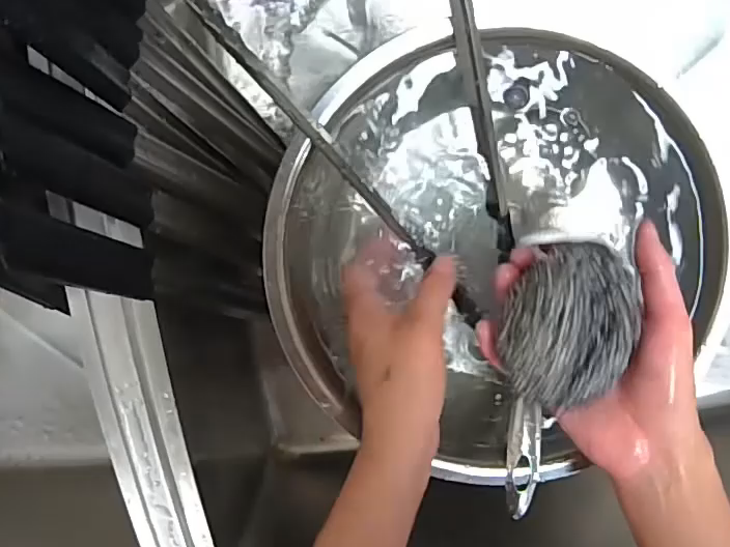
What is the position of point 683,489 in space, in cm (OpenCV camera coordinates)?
(15.7, 10.2, 27.0)

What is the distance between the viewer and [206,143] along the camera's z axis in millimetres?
332

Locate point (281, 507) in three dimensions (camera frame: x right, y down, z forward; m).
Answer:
(-0.069, 0.187, 0.484)

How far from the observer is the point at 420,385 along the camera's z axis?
0.32 metres

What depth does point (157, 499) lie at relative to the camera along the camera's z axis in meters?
0.34

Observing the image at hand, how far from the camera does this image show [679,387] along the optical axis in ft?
0.90

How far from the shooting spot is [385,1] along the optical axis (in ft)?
1.48

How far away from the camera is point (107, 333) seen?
12.51 inches

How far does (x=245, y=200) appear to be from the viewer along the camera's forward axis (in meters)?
0.38

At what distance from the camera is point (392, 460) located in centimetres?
30.7

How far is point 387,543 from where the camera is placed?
30.1cm
